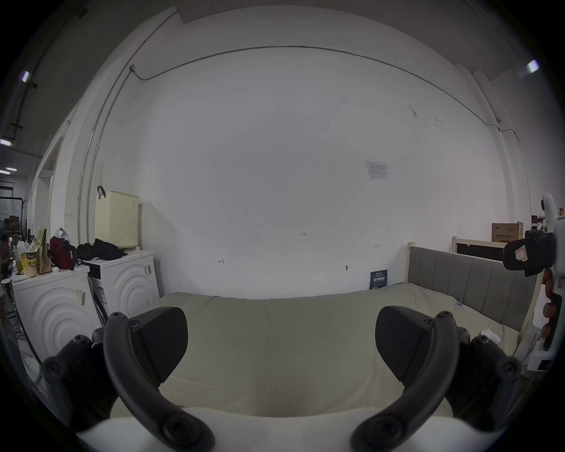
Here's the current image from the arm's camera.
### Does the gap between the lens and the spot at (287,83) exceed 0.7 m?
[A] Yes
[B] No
A

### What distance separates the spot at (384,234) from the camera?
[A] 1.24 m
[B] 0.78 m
A

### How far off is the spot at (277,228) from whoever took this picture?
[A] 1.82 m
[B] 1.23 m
B

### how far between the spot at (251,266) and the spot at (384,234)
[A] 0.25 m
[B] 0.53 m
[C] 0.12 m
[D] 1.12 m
D

